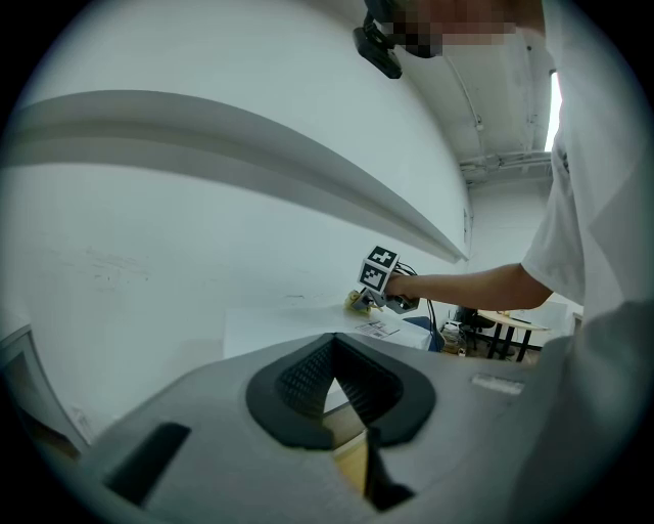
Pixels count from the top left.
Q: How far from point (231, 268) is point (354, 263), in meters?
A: 0.523 m
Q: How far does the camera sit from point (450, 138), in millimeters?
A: 1473 mm
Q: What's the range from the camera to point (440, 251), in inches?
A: 58.9 in
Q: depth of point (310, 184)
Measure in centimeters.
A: 57.8 cm
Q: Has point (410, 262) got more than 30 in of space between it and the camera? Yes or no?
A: yes
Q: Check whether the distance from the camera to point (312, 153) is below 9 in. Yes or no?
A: no
